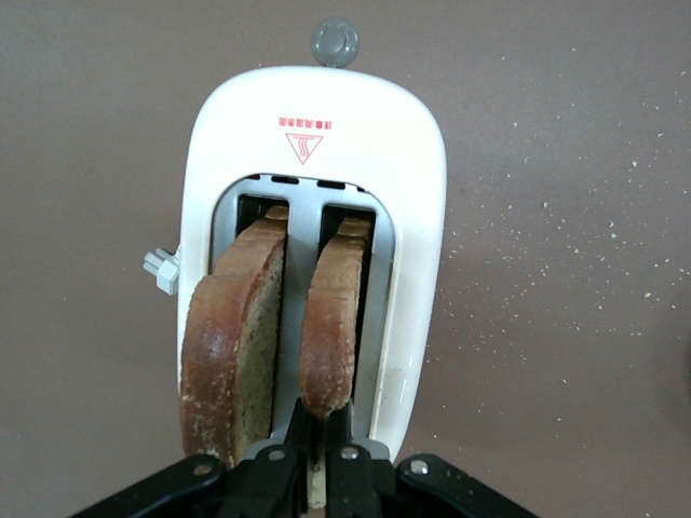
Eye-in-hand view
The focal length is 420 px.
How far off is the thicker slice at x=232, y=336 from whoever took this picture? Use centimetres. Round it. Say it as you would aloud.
thirteen centimetres

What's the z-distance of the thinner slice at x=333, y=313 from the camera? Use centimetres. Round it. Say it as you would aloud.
fourteen centimetres

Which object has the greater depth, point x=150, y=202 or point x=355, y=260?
point x=150, y=202

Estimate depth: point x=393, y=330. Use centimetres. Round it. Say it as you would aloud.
twenty centimetres

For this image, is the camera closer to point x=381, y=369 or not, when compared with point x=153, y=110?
yes

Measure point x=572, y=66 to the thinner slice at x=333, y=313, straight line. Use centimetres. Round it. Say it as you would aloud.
twenty-nine centimetres

